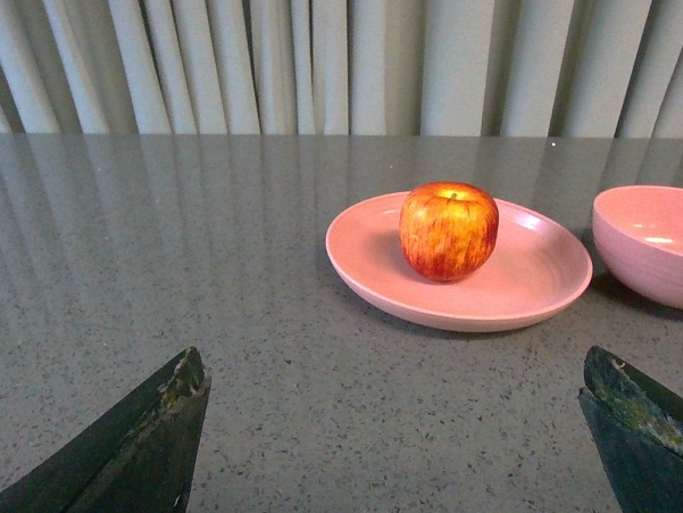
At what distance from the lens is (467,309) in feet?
0.991

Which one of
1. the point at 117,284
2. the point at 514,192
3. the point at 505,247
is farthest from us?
the point at 514,192

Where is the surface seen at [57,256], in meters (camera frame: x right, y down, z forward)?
(-0.234, 0.000, 0.374)

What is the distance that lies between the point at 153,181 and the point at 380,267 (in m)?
0.323

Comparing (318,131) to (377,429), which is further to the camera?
(318,131)

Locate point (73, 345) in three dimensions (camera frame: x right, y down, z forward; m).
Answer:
(-0.164, 0.054, 0.277)

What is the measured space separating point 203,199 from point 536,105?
523 mm

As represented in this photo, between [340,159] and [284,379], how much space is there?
40.4 cm

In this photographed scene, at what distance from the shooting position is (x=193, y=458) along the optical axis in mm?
93

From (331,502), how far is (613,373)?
0.463 ft

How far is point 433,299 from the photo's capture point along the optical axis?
1.025ft

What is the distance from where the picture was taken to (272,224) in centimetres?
42.8

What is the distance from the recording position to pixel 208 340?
0.920 feet

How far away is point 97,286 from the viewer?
1.096 feet

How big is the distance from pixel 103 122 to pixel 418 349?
664 millimetres

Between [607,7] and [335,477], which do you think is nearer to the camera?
[335,477]

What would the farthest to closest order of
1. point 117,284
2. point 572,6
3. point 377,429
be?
point 572,6 → point 117,284 → point 377,429

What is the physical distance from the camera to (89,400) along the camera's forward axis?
0.238 metres

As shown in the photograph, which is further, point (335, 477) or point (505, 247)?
point (505, 247)

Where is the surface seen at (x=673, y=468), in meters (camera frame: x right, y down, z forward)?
(0.055, 0.035, 0.074)

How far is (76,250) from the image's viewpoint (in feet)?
1.252

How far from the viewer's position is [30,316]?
30.1 cm

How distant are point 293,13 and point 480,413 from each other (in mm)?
598
